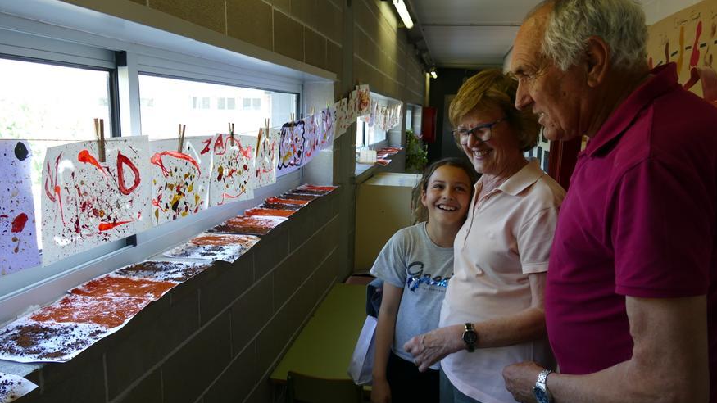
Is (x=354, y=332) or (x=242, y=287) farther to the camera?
(x=354, y=332)

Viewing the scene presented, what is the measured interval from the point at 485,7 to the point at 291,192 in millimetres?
4010

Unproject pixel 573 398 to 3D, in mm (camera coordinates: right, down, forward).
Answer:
(390, 358, 819)

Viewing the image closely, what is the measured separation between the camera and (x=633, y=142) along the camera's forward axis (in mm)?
679

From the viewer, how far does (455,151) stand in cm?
1323

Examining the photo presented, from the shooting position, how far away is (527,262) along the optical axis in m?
1.07

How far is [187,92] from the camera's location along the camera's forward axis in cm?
179

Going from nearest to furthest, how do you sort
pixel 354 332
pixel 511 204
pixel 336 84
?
pixel 511 204, pixel 354 332, pixel 336 84

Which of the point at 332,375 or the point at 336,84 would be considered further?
the point at 336,84

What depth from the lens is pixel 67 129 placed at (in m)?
1.22

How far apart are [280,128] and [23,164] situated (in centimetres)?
134

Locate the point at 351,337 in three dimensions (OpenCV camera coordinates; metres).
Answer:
(-0.04, 0.71, 2.37)

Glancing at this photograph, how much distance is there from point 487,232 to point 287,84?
1925mm

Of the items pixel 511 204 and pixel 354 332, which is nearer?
pixel 511 204

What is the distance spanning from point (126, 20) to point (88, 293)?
72cm

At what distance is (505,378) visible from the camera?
1019 millimetres

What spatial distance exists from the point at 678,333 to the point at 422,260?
95 centimetres

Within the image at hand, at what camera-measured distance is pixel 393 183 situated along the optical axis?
13.3 feet

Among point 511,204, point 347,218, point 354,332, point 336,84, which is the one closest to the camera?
point 511,204

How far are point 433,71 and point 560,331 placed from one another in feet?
36.1

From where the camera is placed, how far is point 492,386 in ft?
3.86

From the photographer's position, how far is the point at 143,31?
1.23 metres

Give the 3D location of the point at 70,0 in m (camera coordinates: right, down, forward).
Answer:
(-0.56, -0.39, 0.88)
